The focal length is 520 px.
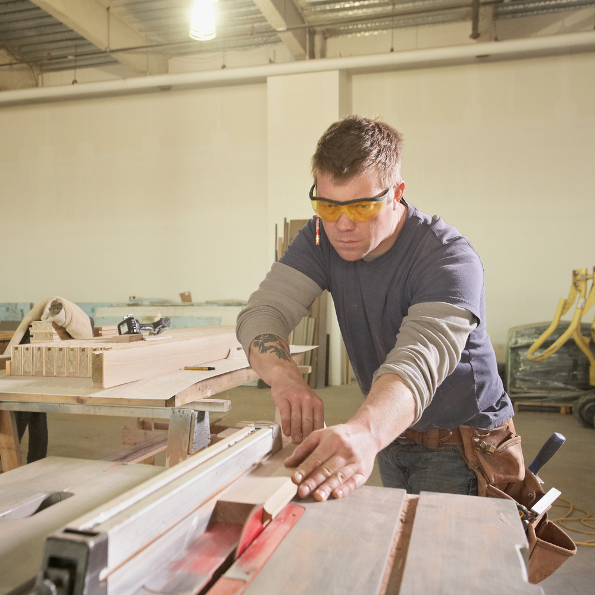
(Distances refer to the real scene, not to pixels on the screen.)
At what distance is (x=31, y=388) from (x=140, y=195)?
18.8 feet

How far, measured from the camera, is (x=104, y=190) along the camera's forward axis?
7512 mm

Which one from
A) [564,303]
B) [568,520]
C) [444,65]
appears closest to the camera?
[568,520]

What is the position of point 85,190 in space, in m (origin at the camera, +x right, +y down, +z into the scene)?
(-3.11, -1.58, 7.59)

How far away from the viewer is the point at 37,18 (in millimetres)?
6555

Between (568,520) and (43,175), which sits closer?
(568,520)

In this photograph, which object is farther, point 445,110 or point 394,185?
point 445,110

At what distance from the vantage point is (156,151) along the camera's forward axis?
7.29 m

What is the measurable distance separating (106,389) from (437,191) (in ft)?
17.2

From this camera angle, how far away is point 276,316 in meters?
1.65

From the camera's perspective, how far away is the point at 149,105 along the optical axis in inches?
288

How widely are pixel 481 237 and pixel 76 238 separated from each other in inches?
224

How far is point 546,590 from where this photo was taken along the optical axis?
232 cm

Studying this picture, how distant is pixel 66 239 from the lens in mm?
7719

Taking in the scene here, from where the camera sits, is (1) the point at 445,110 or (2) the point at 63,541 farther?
(1) the point at 445,110

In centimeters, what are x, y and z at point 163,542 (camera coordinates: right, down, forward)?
(-20, 37, 78)

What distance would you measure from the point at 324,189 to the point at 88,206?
275 inches

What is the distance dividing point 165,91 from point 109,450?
518 cm

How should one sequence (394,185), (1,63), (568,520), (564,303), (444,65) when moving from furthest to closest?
(1,63) → (444,65) → (564,303) → (568,520) → (394,185)

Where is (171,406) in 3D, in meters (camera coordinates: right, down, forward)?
(-0.46, 0.39, 1.87)

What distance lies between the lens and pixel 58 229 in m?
7.73

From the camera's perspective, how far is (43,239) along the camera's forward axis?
7805 millimetres

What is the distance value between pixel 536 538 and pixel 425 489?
0.36 meters
